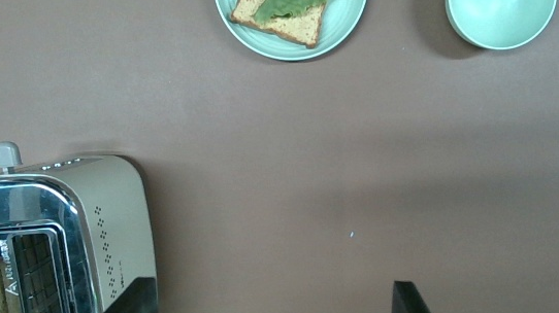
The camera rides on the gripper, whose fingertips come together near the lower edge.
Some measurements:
Right now, the toaster is 313 millimeters from the gripper tips.
